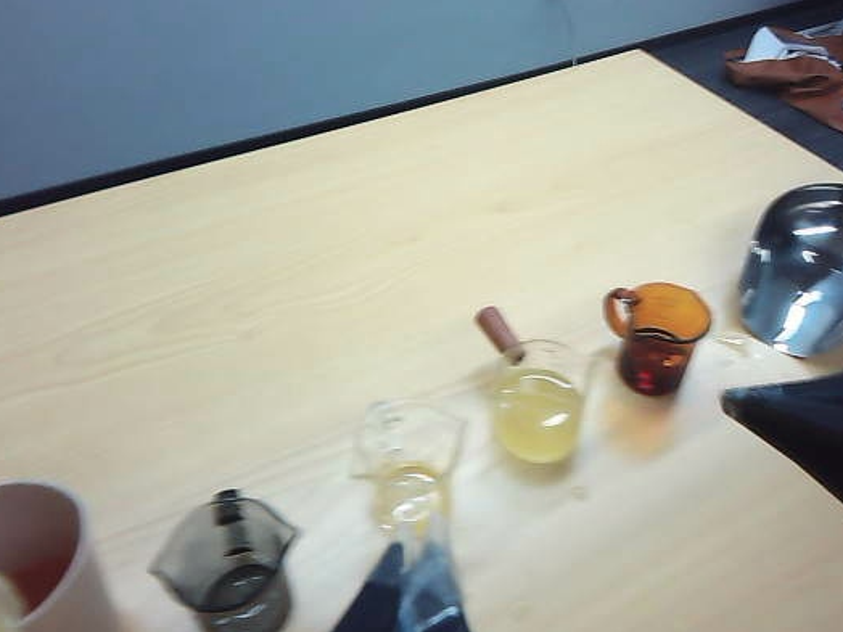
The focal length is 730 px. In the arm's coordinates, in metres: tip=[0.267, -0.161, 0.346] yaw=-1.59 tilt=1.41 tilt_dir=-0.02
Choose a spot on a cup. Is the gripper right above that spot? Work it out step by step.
Cup: at (658, 319)
Going straight down, the gripper lands: below the picture
Gap right in the picture ≈ 0.130 m
Gap up in the picture ≈ 0.335 m
Picture right, in the arm's axes = (cos(yaw), sin(yaw)) = (cos(-1.59), sin(-1.59)) = (-0.019, -1.000)
Picture up, in the arm's axes = (-sin(yaw), cos(yaw)) = (1.000, -0.019)
Move = gap right × picture right + gap up × picture up = 0.130 × (-0.019, -1.000) + 0.335 × (1.000, -0.019) = (0.333, -0.136) m
Goal = tip + move = (0.267, -0.161) + (0.333, -0.136) = (0.600, -0.297) m
Length of the move = √(0.333² + (-0.136)²) = 0.360 m
Lined up (within 0.02 m)? 0.360 ≥ 0.02, so no
